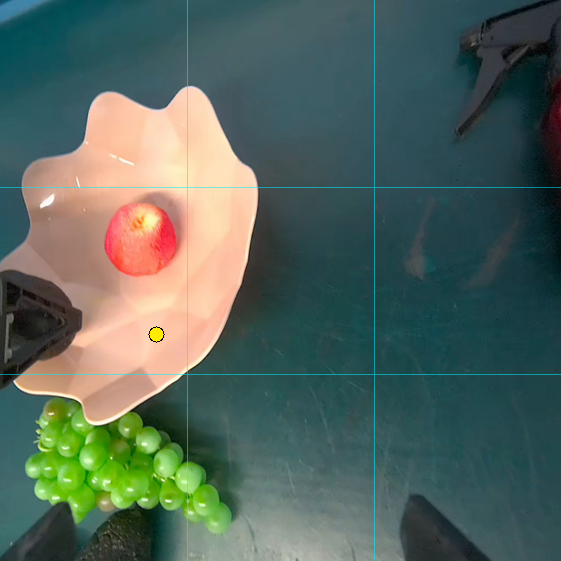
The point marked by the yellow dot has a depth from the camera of 12.6 inches.
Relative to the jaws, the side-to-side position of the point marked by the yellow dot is 2.3 inches to the left.
